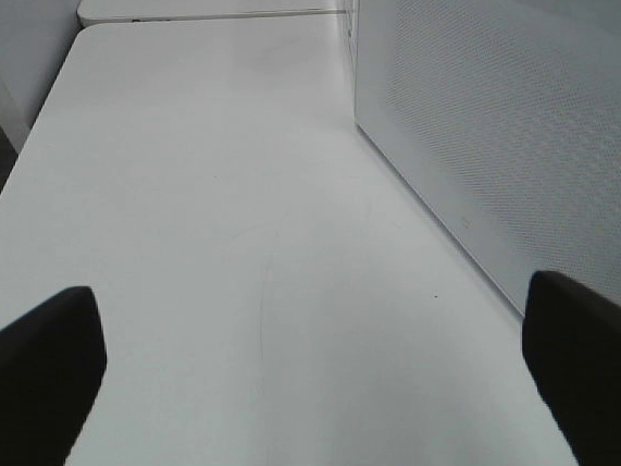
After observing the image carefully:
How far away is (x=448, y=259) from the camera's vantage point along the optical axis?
0.45m

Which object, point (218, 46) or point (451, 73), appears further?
point (218, 46)

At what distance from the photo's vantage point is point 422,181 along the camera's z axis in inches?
18.44

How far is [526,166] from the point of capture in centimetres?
33.5

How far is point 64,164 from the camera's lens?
538 millimetres

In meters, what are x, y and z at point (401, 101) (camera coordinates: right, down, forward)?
(0.077, -0.110, 0.445)

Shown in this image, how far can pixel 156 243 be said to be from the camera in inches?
18.58

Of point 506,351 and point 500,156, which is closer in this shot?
point 500,156

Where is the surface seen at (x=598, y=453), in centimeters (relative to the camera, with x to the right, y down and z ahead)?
(5.2, 4.0, 10.0)

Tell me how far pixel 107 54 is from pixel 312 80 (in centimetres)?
25.9

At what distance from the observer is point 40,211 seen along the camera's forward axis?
1.642 feet

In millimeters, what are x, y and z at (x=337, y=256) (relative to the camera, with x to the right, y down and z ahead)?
(23, 20, 456)

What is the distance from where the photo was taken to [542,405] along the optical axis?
37.5 centimetres

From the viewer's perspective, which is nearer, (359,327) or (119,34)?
(359,327)

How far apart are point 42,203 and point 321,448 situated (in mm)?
340

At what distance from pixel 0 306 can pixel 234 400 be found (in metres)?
0.21

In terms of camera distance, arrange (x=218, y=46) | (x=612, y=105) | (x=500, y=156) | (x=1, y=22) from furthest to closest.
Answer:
(x=218, y=46)
(x=1, y=22)
(x=500, y=156)
(x=612, y=105)

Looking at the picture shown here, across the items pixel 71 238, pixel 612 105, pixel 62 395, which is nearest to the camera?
pixel 62 395

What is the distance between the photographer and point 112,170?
530 mm

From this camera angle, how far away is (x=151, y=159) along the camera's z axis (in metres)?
0.54

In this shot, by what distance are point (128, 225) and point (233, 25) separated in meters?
0.33

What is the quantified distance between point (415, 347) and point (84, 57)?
0.53 m

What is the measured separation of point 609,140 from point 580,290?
0.20 metres
